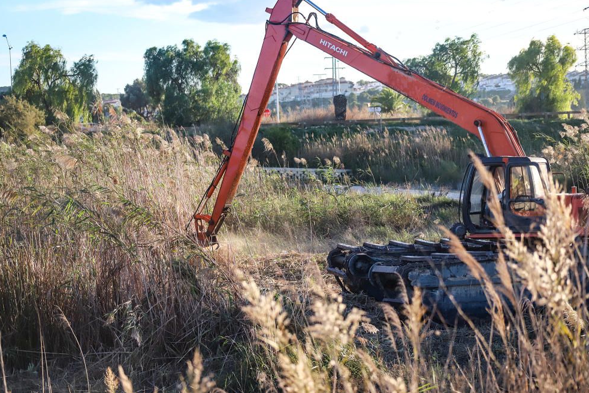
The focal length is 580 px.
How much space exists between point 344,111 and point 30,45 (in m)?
18.7

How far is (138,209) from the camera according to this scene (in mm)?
4985

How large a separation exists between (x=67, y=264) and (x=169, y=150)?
149 inches

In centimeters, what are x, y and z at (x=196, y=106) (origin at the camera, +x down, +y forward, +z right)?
(-554, 3546, -604)

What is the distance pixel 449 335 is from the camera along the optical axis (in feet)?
17.1

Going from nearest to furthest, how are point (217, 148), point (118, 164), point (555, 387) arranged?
point (555, 387)
point (118, 164)
point (217, 148)

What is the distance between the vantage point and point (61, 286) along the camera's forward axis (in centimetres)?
501

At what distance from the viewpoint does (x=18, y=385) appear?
462 centimetres

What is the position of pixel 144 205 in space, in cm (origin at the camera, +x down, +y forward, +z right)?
(9, 610, -158)

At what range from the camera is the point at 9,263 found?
204 inches

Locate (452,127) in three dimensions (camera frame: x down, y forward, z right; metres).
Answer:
(-2.98, 24.80, 6.81)

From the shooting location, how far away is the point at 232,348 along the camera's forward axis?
4.80m

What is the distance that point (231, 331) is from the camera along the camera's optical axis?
16.3 ft

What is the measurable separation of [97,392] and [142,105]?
203 feet

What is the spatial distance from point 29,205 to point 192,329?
1.80 meters

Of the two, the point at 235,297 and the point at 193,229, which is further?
the point at 193,229

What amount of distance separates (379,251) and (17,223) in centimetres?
383

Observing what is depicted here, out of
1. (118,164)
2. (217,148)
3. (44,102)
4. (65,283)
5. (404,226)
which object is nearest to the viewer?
(65,283)

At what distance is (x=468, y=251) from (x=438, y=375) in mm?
2096

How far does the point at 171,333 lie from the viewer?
4.92 metres

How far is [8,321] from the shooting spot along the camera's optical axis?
5130 millimetres

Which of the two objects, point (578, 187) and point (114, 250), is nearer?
point (114, 250)

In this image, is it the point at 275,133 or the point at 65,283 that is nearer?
the point at 65,283
